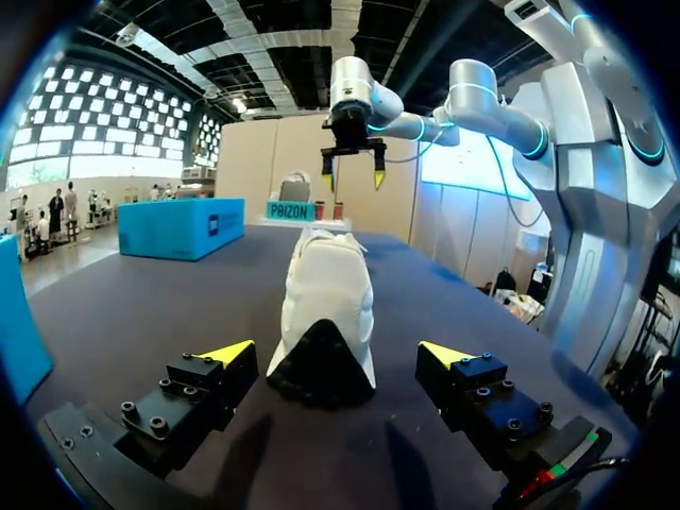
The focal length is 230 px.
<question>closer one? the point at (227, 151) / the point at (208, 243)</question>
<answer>The point at (208, 243).</answer>
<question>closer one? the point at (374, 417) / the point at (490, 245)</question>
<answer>The point at (374, 417).</answer>
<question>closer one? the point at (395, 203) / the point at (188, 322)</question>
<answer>The point at (188, 322).</answer>
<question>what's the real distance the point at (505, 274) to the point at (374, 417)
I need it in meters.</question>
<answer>2.70 metres.</answer>
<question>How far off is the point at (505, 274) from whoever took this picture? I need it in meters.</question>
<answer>2.07 metres.</answer>
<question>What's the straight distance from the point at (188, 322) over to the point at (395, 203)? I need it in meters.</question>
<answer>2.19 metres.</answer>
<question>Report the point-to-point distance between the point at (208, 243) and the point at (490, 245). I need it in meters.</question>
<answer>2.82 metres.</answer>
